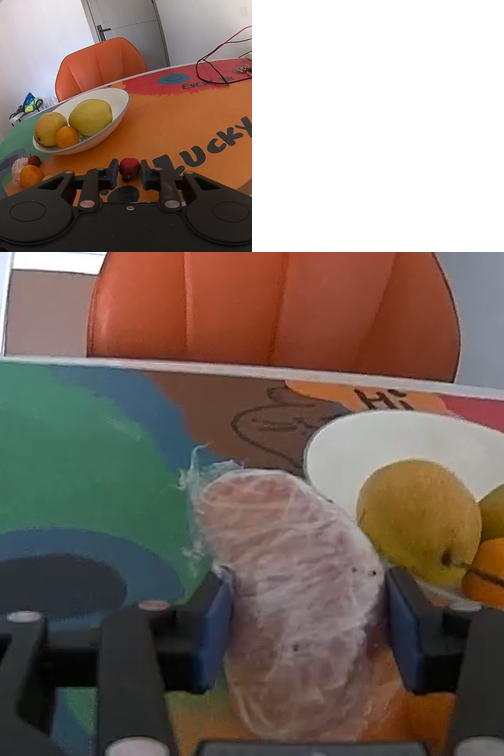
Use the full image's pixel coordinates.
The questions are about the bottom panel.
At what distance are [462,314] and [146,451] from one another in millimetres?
1596

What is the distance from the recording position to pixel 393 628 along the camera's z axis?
12.5 cm

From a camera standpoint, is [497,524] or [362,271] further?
[362,271]

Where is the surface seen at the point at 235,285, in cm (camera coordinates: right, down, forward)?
(-2.4, -28.0, 72.8)

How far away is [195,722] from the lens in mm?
217

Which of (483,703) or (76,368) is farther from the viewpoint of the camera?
(76,368)

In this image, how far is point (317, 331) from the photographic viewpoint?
2.519 feet

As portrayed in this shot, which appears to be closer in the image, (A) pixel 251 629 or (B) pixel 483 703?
(B) pixel 483 703

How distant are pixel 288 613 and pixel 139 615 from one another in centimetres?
4.0

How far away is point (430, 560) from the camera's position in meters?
0.251

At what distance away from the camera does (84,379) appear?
45.5cm

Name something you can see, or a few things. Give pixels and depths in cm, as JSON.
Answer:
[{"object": "small orange", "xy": [502, 570], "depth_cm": 26.4}, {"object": "white bowl", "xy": [383, 442], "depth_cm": 37.7}, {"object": "orange chair", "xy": [275, 275], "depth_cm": 74.3}]

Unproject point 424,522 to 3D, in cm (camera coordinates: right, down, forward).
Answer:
(7.6, 0.9, 25.6)

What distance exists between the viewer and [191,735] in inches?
8.32

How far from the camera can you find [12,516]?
0.993ft

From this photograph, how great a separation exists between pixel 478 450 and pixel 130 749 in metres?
0.375

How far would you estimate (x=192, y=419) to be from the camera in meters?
0.427

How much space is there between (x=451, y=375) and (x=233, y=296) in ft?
0.999
